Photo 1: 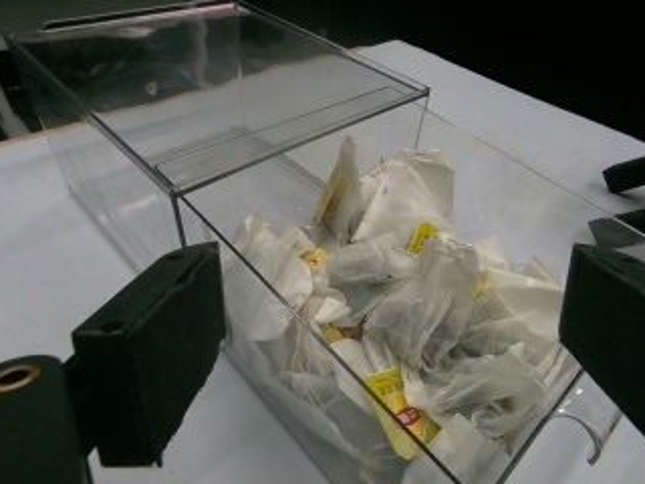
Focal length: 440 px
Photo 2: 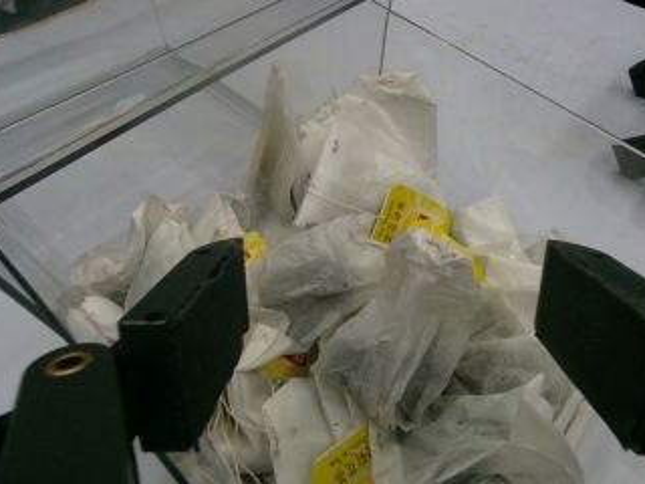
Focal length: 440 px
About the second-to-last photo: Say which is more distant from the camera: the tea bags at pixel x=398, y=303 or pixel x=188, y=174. pixel x=188, y=174
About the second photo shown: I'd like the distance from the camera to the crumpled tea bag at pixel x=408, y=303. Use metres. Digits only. 0.111
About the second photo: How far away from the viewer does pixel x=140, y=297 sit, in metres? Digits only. 0.149
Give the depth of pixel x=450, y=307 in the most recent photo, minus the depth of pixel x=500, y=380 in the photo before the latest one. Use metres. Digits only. -0.048
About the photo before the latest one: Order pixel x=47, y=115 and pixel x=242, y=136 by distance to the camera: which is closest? pixel x=47, y=115
